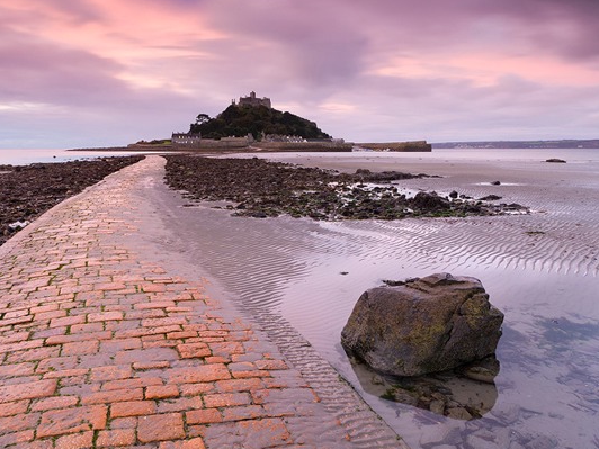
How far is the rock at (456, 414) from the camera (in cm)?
390.4
